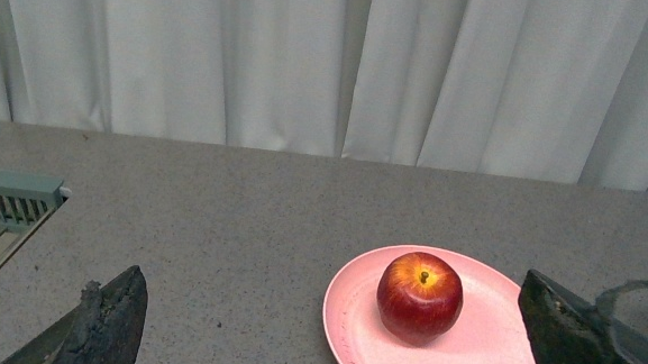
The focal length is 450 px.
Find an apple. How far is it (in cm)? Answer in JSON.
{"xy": [419, 294], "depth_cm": 40.2}
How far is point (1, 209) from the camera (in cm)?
64.6
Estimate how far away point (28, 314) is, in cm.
44.8
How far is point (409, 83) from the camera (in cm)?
68.5
